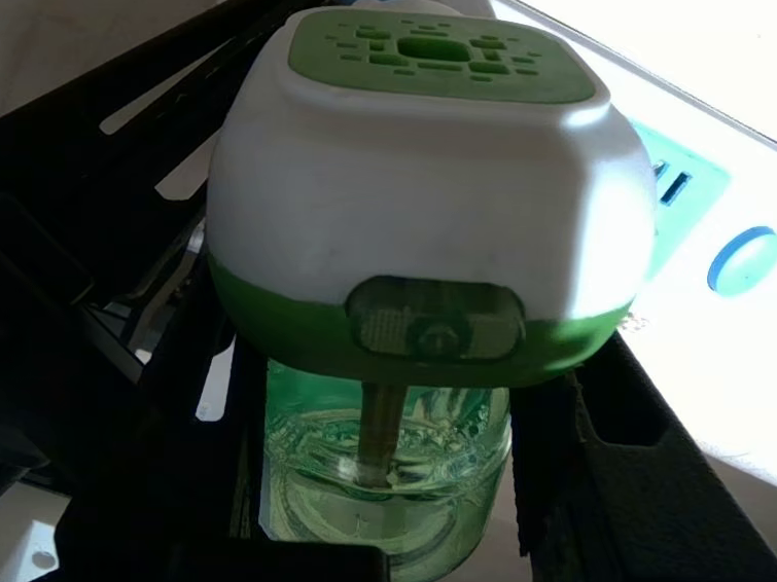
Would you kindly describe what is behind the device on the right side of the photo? There is a bright white surface with a teal panel with slots and a round blue piece on it.
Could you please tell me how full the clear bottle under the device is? Partly full of liquid
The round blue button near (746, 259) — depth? Approximately 169 millimetres.
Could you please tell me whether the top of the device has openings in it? Yes, it does
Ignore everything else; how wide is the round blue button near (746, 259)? About 21 millimetres, judging by the image.
